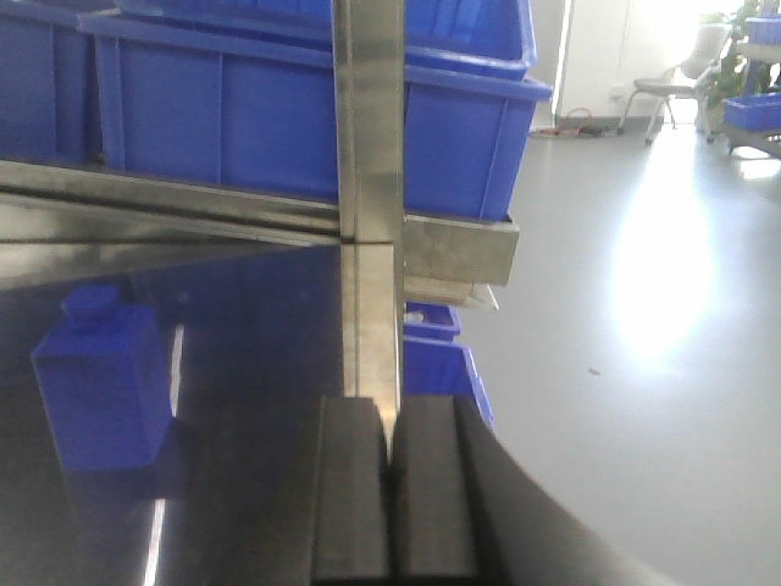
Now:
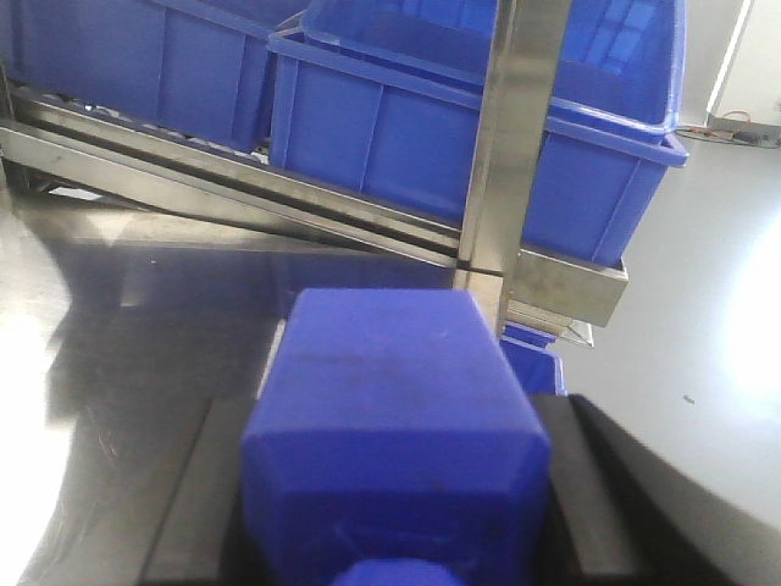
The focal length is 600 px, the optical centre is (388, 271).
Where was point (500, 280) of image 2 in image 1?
[391, 248]
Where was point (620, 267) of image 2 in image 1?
[509, 220]
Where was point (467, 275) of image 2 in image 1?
[354, 250]
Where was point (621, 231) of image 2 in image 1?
[503, 180]
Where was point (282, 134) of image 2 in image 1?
[115, 129]
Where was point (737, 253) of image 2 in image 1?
[606, 232]
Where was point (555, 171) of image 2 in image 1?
[426, 126]
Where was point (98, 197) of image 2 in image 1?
out of view
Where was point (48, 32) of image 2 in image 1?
out of view
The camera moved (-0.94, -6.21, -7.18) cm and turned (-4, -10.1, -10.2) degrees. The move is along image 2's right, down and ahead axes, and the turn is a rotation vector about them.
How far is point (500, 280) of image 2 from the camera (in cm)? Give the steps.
Same point in image 1: (391, 248)
Lens distortion: small
With the camera's turn undone = (391, 248) rotated by (4, 10.1, 10.2) degrees = (506, 216)
Disparity in y = 216 - 280 = -64 px
Pixels from centre = 216 - 271 = -55 px
Depth = (focal length · move down - pixels from centre · move ahead) / disparity = (600 · (-6.21) - (-55) · (-7.18)) / (-64) = (-3726 - 394.9) / (-64) = -4120.9 / (-64) = 64.4 cm
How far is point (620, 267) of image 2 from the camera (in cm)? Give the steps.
Same point in image 1: (509, 220)
Lens distortion: small
With the camera's turn undone = (509, 220) rotated by (4, 10.1, 10.2) degrees = (637, 207)
Disparity in y = 207 - 267 = -60 px
Pixels from centre = 207 - 271 = -64 px
Depth = (focal length · move down - pixels from centre · move ahead) / disparity = (600 · (-6.21) - (-64) · (-7.18)) / (-60) = (-3726 - 459.52) / (-60) = -4185.52 / (-60) = 69.8 cm
